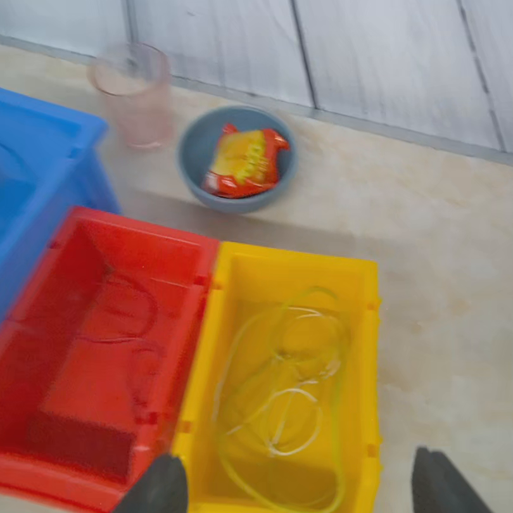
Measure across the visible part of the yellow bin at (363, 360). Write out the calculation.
Real size ≈ 11.8 cm
Edge pixels: (187, 389), (377, 416)
Size in the image = √((377 − 187)² + (416 − 389)²) = 192 px
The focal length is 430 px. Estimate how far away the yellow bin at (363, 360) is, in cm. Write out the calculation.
Depth = focal length × real size ÷ size in the image = 430 × 11.8 ÷ 192 = 26.4 cm
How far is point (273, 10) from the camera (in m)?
0.44
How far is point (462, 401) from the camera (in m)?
0.35
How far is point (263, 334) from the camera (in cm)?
35.6
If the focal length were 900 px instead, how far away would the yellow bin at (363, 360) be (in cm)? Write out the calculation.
Depth = focal length × real size ÷ size in the image = 900 × 11.8 ÷ 192 = 55.3 cm
